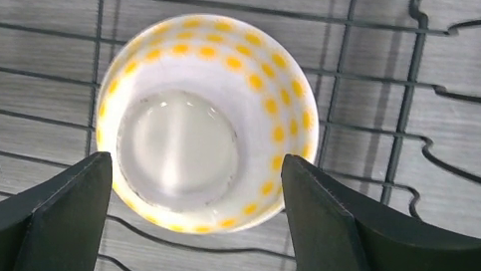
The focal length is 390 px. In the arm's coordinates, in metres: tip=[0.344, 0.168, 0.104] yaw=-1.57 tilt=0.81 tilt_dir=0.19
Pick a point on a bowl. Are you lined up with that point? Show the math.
Bowl: pixel (205, 122)
Going straight down, the gripper lands at: (201, 156)
Gap right in the picture ≈ 0.002 m
Gap up in the picture ≈ 0.014 m
Picture right, in the arm's axes = (cos(yaw), sin(yaw)) = (cos(-1.57), sin(-1.57)) = (0.001, -1.000)
Picture up, in the arm's axes = (-sin(yaw), cos(yaw)) = (1.000, 0.001)
Move = gap right * picture right + gap up * picture up = 0.002 * (0.001, -1.000) + 0.014 * (1.000, 0.001) = (0.014, -0.002) m
New position = tip + move = (0.344, 0.168) + (0.014, -0.002) = (0.358, 0.166) m
Distance to move = sqrt(0.014^2 + (-0.002)^2) = 0.014 m
Lined up (within 0.02 m)? 0.014 < 0.02, so yes
